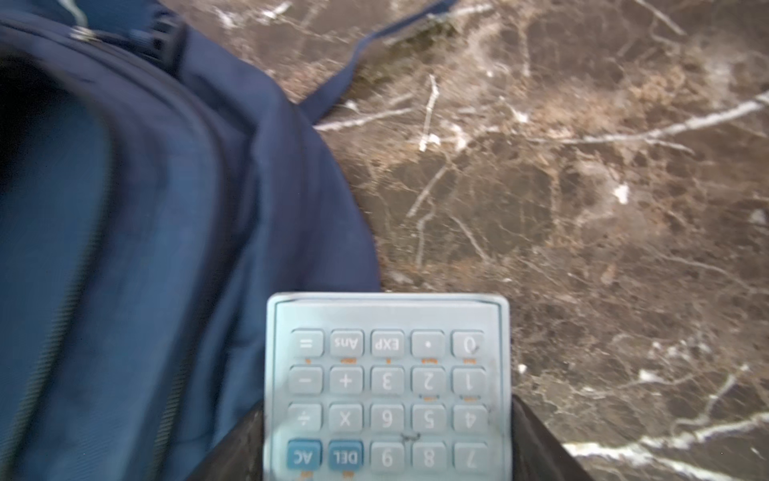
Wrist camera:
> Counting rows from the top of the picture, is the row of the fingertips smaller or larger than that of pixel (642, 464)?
smaller
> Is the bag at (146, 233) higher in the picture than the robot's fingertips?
yes
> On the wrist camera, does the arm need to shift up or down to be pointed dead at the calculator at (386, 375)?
up
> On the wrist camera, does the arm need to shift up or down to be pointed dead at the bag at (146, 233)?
up
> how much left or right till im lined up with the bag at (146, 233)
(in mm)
100 left
